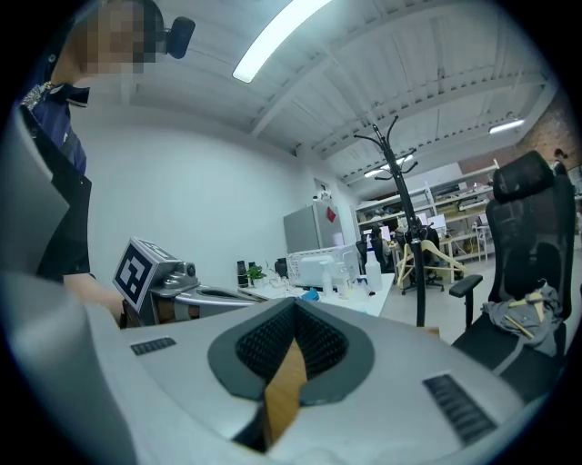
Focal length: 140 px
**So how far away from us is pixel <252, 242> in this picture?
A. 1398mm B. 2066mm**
A

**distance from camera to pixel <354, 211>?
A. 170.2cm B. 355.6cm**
B

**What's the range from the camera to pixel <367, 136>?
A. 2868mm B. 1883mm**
B

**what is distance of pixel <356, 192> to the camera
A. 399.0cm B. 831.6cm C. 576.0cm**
A

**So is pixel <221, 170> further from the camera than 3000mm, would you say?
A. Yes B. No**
B

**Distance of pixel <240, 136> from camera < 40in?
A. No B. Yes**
A

